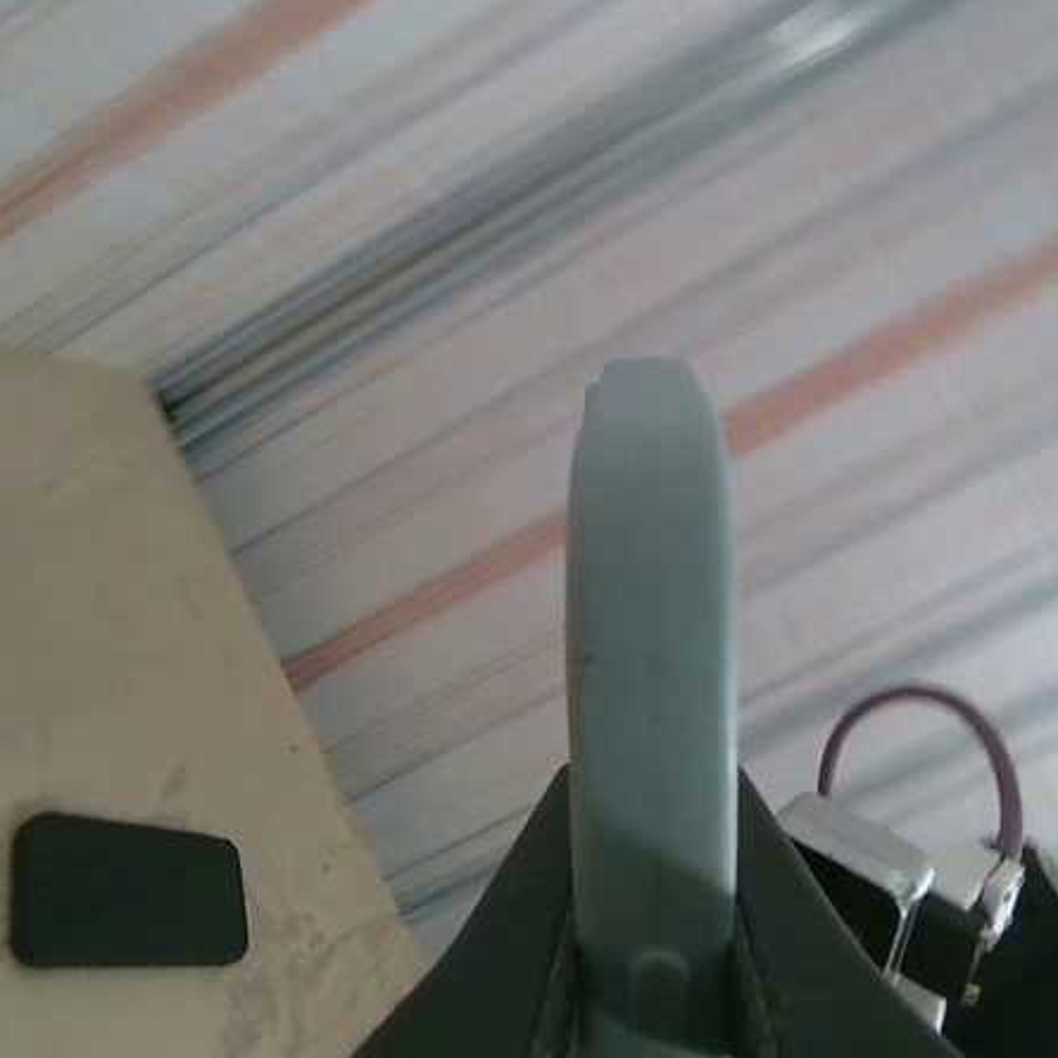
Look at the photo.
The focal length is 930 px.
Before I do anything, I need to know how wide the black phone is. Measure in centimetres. 7.3 cm
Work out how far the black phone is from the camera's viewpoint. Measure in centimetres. 47.7 cm
